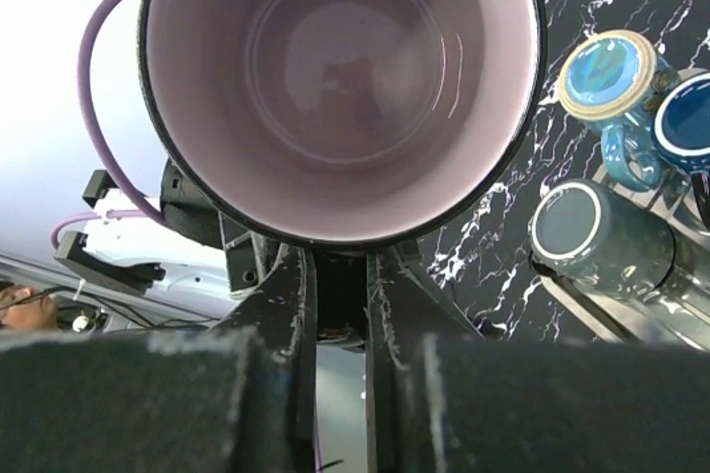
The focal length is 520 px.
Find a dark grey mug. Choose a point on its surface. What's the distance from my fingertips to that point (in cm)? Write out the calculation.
Where the fingertips would meet: pixel (344, 233), depth ≈ 14.9 cm
Dark grey mug: pixel (592, 235), depth ≈ 42.0 cm
Forward = object depth − fingertip depth = 42.0 − 14.9 = 27.1 cm
Right of the fingertips ≈ 19.7 cm
Down from the fingertips ≈ 3.8 cm
Distance = √(forward² + right² + down²) = √(27.1² + 19.7² + 3.8²) = 33.7 cm
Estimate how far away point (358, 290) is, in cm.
13.6
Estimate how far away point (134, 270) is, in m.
0.510
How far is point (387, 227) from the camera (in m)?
0.118
